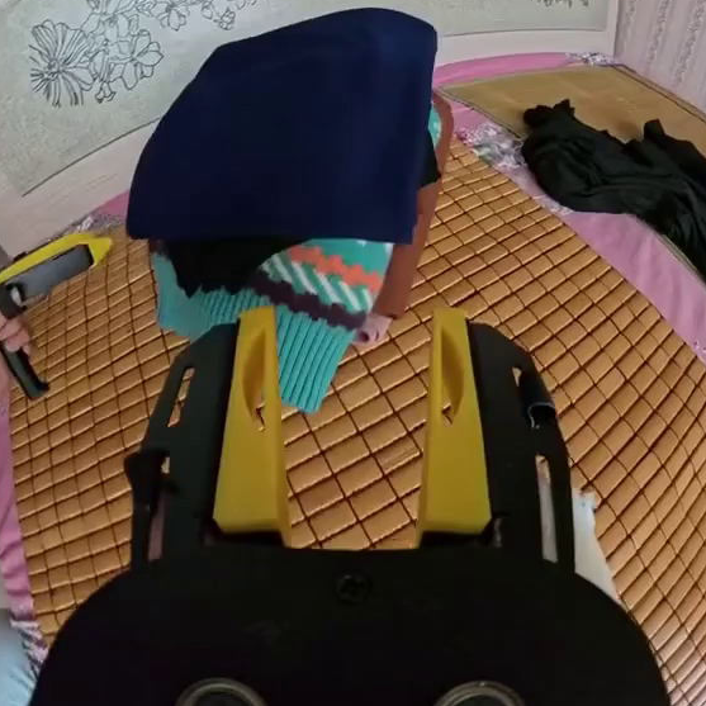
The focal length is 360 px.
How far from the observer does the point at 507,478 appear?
0.068 meters

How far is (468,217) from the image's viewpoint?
0.418m

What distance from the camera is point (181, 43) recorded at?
1.214 ft

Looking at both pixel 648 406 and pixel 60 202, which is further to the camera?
pixel 60 202

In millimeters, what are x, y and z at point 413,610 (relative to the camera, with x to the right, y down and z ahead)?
(9, 38, 46)

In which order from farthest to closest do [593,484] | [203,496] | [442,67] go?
[442,67] → [593,484] → [203,496]

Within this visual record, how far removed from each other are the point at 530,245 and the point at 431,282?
0.142 m

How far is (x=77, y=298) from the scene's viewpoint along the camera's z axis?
415 mm

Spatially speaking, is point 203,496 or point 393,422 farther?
point 393,422

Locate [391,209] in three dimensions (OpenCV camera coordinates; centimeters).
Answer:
(2.6, -9.6, 22.5)

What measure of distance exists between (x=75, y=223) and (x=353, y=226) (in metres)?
0.577

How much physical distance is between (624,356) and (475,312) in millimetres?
173

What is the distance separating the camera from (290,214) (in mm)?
235

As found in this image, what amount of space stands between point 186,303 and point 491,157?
480 mm

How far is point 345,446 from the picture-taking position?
309 mm

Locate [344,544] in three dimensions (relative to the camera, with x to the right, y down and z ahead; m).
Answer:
(-0.007, 0.160, 0.277)

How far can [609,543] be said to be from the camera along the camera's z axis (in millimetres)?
245

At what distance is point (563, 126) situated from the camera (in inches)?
16.83

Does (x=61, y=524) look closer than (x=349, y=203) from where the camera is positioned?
No

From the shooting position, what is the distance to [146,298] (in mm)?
401

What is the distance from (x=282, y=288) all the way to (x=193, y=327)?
0.125 meters

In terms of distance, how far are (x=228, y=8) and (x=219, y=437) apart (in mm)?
625

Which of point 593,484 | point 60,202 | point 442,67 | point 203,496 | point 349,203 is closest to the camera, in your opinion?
point 203,496
